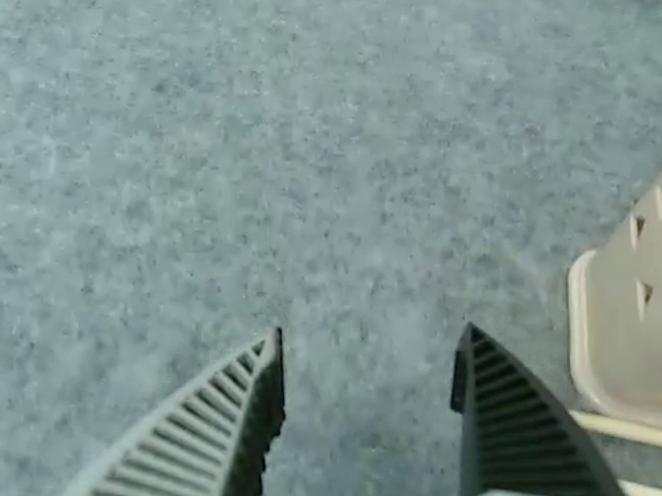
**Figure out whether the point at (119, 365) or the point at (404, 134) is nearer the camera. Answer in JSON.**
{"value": "point at (119, 365)"}

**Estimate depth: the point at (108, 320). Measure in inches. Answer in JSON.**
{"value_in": 7.9}

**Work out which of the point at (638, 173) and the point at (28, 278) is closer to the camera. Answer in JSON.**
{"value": "point at (28, 278)"}

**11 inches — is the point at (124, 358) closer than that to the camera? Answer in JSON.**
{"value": true}

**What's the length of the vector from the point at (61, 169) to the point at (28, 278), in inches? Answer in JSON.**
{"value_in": 1.8}

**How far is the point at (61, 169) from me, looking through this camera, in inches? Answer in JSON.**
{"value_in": 9.0}

